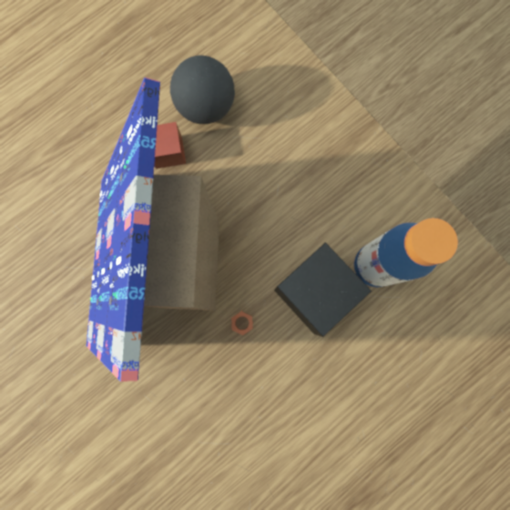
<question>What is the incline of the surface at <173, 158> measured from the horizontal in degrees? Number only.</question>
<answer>89</answer>
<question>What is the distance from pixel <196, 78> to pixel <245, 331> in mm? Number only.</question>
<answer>230</answer>
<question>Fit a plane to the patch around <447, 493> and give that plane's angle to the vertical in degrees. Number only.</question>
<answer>90</answer>
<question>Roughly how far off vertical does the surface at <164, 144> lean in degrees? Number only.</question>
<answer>90</answer>
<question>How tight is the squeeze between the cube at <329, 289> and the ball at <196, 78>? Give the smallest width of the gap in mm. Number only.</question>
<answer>155</answer>
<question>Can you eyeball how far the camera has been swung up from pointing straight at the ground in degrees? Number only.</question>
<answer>8</answer>
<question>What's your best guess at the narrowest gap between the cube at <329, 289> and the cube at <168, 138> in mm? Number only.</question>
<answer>152</answer>
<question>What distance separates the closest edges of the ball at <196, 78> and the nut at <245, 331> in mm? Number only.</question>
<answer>181</answer>
